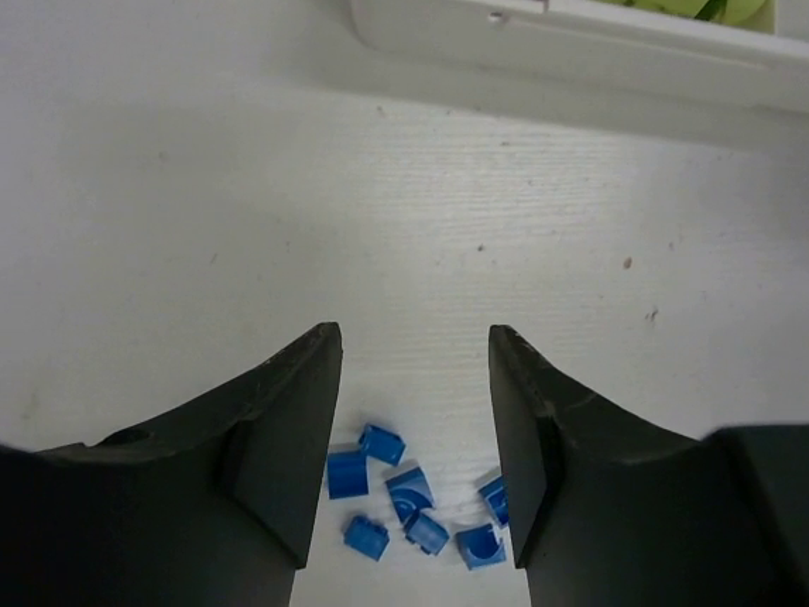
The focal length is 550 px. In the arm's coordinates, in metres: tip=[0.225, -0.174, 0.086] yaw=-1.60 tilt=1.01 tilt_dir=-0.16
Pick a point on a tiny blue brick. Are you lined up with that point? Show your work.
Tiny blue brick: pixel (379, 443)
Going straight down, the gripper lands at: (391, 336)
Gap right in the image ≈ -0.006 m
Gap up in the image ≈ -0.042 m
Image right, in the arm's axes = (cos(yaw), sin(yaw)) = (cos(-1.60), sin(-1.60)) = (-0.029, -1.000)
Image up, in the arm's axes = (-sin(yaw), cos(yaw)) = (1.000, -0.029)
Move = gap right * image right + gap up * image up = -0.006 * (-0.029, -1.000) + (-0.042) * (1.000, -0.029) = (-0.042, 0.007) m
Target = tip + move = (0.225, -0.174) + (-0.042, 0.007) = (0.183, -0.167) m
Length of the move = sqrt((-0.042)^2 + 0.007^2) = 0.043 m
Lined up (within 0.02 m)? 0.043 >= 0.02, so no
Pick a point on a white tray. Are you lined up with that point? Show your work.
White tray: pixel (545, 31)
Going straight down, the gripper lands at: (391, 336)
Gap right in the image ≈ 0.052 m
Gap up in the image ≈ 0.111 m
Image right, in the arm's axes = (cos(yaw), sin(yaw)) = (cos(-1.60), sin(-1.60)) = (-0.029, -1.000)
Image up, in the arm's axes = (-sin(yaw), cos(yaw)) = (1.000, -0.029)
Move = gap right * image right + gap up * image up = 0.052 * (-0.029, -1.000) + 0.111 * (1.000, -0.029) = (0.109, -0.055) m
Target = tip + move = (0.225, -0.174) + (0.109, -0.055) = (0.334, -0.229) m
Length of the move = sqrt(0.109^2 + (-0.055)^2) = 0.122 m
Lined up (within 0.02 m)? 0.122 >= 0.02, so no
